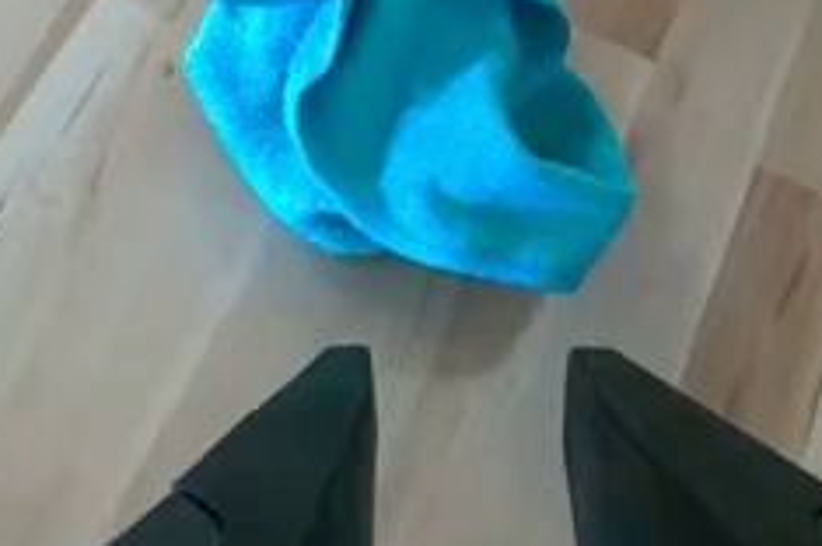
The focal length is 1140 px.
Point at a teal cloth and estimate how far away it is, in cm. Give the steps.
Location: (414, 127)
Edge pixels: (221, 140), (557, 1)
Span in pixels = sqrt((557 - 221)^2 + (140 - 1)^2) = 364 px
True span ≈ 11.0 cm
Depth = focal length * true span / span in pixels = 1140 * 11.0 / 364 = 34.5 cm
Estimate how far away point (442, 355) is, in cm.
34.7
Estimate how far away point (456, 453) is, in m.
0.336
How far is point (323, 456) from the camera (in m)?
0.080
